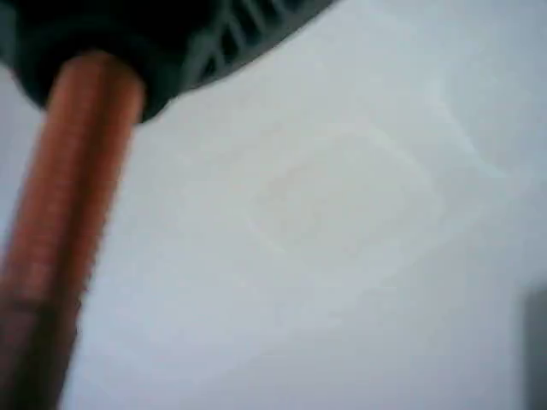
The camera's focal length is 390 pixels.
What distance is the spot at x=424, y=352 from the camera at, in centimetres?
20.2 centimetres, roughly.
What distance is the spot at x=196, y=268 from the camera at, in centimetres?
25.1 centimetres, roughly.
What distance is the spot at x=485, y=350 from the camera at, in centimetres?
20.0 centimetres, roughly.
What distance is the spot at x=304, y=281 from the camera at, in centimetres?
23.8 centimetres, roughly.
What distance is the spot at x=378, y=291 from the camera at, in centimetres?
22.9 centimetres, roughly.
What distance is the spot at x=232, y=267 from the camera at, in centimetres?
24.9 centimetres, roughly.
